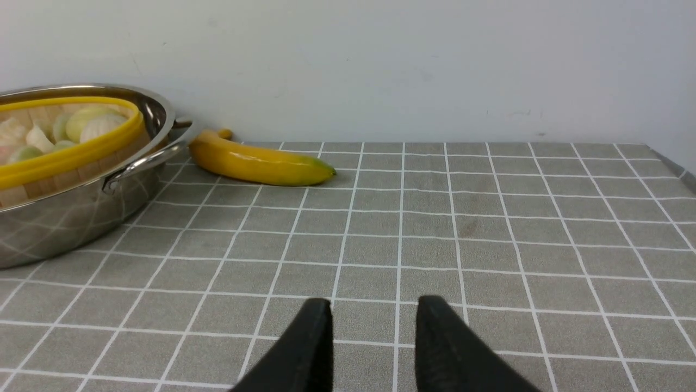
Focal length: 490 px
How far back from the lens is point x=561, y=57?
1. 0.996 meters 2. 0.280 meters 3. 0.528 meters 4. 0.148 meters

3

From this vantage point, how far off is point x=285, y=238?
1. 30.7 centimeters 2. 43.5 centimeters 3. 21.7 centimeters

2

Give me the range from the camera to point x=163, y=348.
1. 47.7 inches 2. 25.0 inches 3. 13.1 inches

3

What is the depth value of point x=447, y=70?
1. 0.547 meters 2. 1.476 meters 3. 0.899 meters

1

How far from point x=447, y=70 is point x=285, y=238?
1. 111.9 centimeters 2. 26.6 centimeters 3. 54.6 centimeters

2

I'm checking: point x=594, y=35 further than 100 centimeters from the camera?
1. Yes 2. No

2

